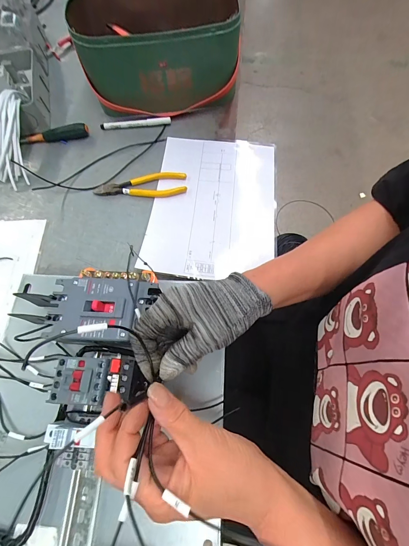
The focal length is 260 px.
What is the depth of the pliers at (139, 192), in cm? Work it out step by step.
Opposite edges: (93, 191), (187, 187)
Physical size across the line of sight ≈ 17.0 cm
Size in pixels = √((187 − 93)² + (191 − 187)²) = 94 px
Depth = focal length × physical size ÷ size in pixels = 260 × 17.0 ÷ 94 = 47.0 cm
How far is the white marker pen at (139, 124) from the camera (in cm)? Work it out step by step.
Opposite edges: (100, 126), (171, 121)
Physical size across the line of sight ≈ 14.4 cm
Size in pixels = √((171 − 100)² + (126 − 121)²) = 71 px
Depth = focal length × physical size ÷ size in pixels = 260 × 14.4 ÷ 71 = 52.7 cm
